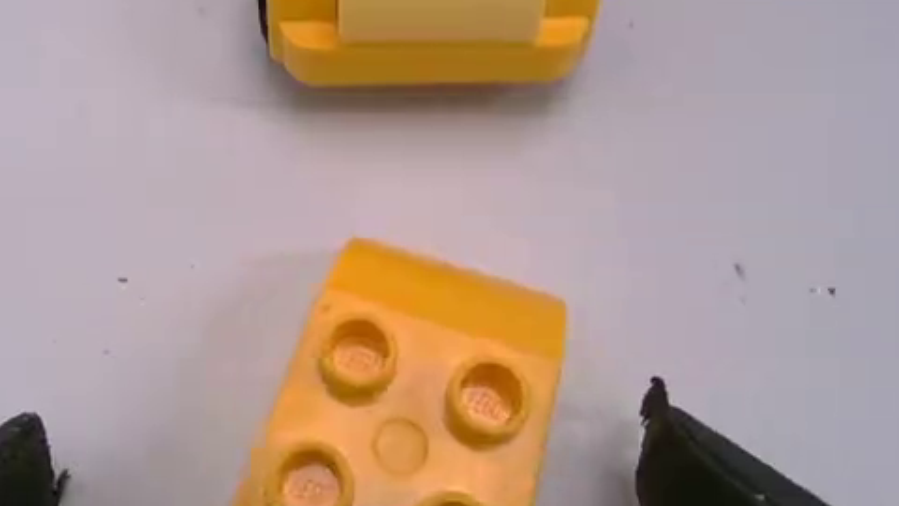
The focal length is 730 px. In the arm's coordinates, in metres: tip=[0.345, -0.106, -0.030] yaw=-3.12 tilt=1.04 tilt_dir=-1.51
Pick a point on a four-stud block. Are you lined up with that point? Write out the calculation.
Four-stud block: at (424, 426)
Where the gripper would land if lowered straight down: (345, 450)
Error right in the image ~ 0.010 m
Error up in the image ~ 0.000 m
Image right, in the arm's axes = (cos(yaw), sin(yaw)) = (cos(-3.12), sin(-3.12)) = (-1.000, -0.022)
Image up, in the arm's axes = (-sin(yaw), cos(yaw)) = (0.022, -1.000)
Move = error right * image right + error up * image up = 0.010 * (-1.000, -0.022) + 0.000 * (0.022, -1.000) = (-0.010, 0.000) m
Goal = tip + move = (0.345, -0.106) + (-0.010, 0.000) = (0.335, -0.106) m
Length of the move = sqrt((-0.010)**2 + 0.000**2) = 0.010 m
Lined up (within 0.02 m)? 0.010 < 0.02, so yes
